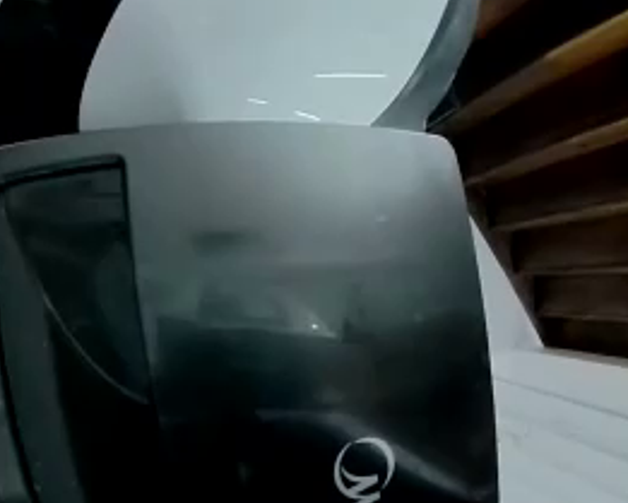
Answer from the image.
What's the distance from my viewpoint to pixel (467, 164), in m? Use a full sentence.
Seen from the camera, pixel (467, 164) lies at a depth of 1.58 m.
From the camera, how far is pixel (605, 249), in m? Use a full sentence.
Relative to the camera, pixel (605, 249) sits at a depth of 1.22 m.
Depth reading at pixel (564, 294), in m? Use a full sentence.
The z-distance from the camera to pixel (564, 294) is 1.55 m.
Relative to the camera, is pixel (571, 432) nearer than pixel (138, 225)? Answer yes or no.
No.
